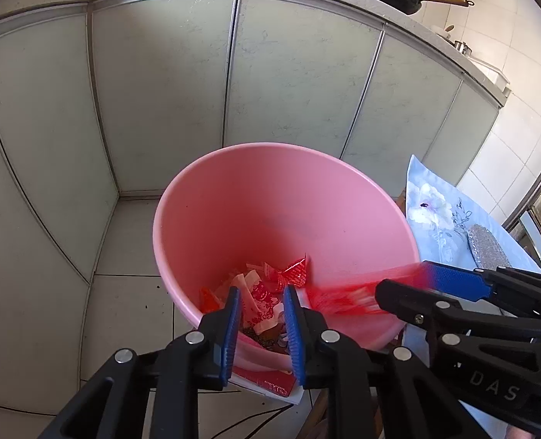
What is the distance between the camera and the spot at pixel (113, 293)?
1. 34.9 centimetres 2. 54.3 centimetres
2.
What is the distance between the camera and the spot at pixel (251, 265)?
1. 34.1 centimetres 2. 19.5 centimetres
1.
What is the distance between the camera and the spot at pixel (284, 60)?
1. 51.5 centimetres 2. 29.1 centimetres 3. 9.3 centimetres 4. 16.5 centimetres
1.
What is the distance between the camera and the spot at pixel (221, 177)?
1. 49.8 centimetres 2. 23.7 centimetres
2.
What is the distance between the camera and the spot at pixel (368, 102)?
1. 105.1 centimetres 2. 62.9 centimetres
2.
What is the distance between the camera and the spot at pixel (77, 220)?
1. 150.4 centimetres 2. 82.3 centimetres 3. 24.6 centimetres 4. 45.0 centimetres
4.
